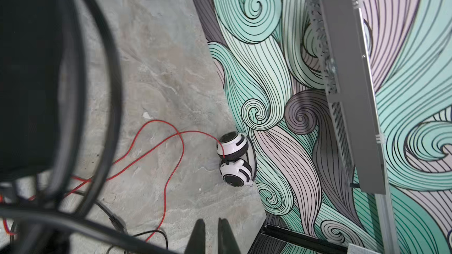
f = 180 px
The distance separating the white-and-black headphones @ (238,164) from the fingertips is 0.430 meters.
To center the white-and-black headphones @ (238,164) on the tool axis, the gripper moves 0.084 meters to the right and 0.233 meters down.
